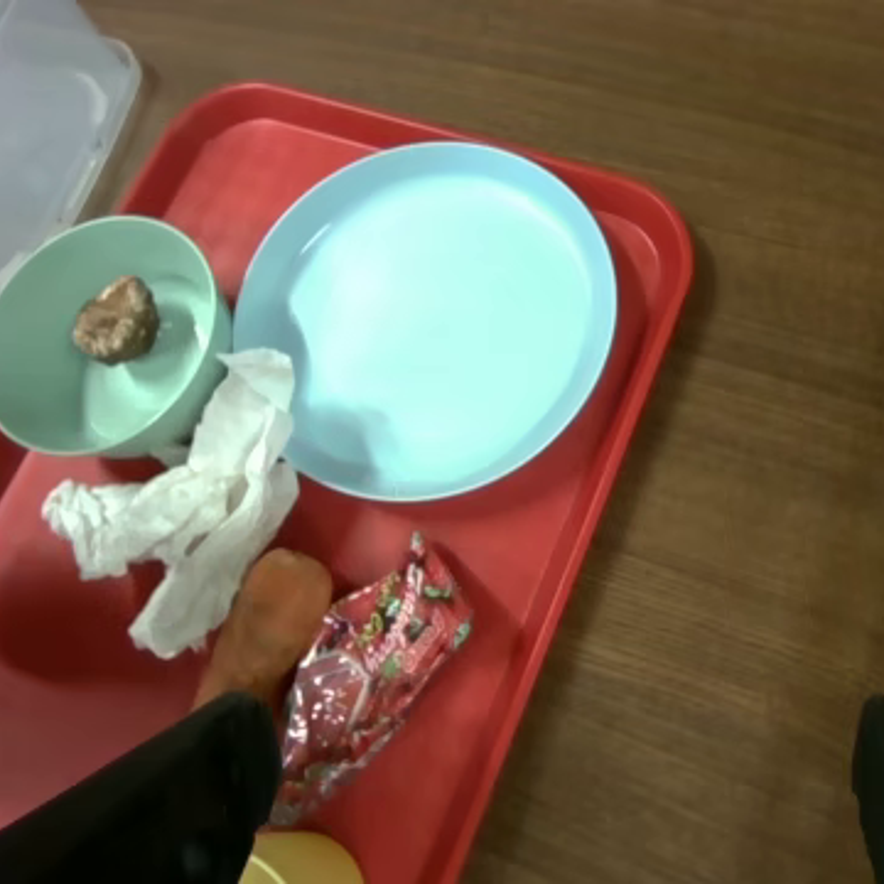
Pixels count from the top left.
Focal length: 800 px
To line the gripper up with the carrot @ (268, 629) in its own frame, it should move 11.9 centimetres left and 13.3 centimetres down.
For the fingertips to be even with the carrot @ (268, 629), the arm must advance 18.9 centimetres.
